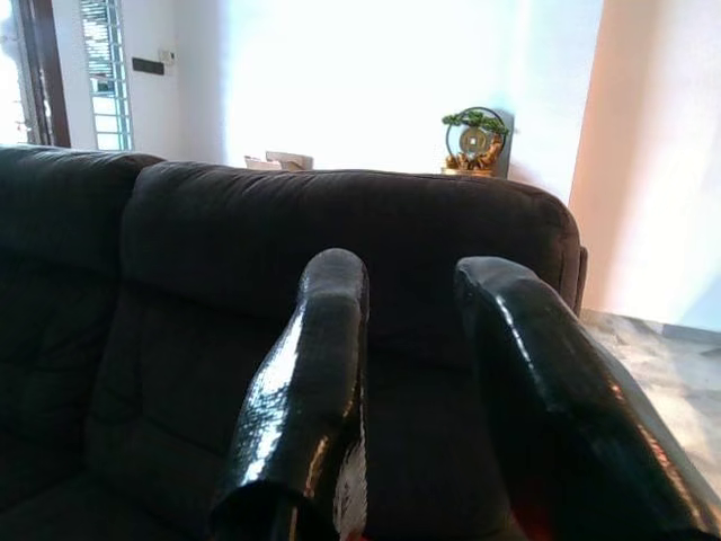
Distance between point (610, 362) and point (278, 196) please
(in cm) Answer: roughly 55.5 cm
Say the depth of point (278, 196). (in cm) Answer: roughly 58.8 cm
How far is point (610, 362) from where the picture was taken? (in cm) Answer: roughly 6.1 cm
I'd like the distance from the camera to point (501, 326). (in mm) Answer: roughly 70 mm
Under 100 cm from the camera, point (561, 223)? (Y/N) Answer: Y
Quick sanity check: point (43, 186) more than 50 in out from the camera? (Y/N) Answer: N
